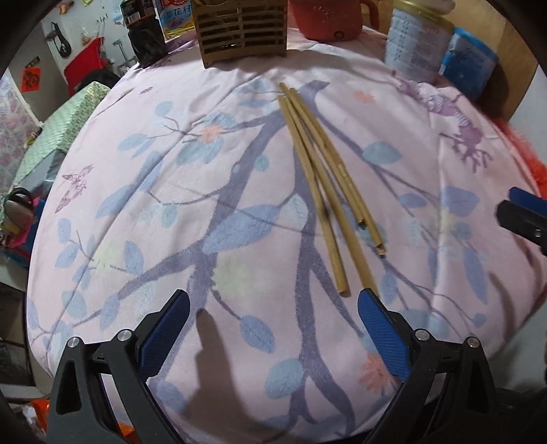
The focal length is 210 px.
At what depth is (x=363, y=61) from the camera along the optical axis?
26.6 centimetres

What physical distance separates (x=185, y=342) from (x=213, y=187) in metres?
0.114

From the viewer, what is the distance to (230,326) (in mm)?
116

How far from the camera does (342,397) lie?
0.303 feet

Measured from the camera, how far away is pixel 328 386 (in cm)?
9.7

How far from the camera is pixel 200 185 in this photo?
6.21 inches

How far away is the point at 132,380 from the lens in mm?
41

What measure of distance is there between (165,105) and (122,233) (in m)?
0.185

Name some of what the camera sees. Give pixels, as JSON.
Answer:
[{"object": "slatted wooden utensil holder", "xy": [241, 30]}, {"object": "dark bottle", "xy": [145, 37]}]

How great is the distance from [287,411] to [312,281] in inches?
3.38

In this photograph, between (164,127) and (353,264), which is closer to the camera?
(353,264)

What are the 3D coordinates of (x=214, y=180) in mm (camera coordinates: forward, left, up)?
(159, 48, 42)

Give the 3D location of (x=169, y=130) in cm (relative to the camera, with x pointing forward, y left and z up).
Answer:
(19.0, 11.5, 11.2)

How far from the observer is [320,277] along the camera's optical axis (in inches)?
5.03

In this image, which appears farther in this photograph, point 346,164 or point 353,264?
point 346,164

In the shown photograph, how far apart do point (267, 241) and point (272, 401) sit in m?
0.103

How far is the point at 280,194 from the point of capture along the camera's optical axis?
0.153 meters

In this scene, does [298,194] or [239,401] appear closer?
[239,401]
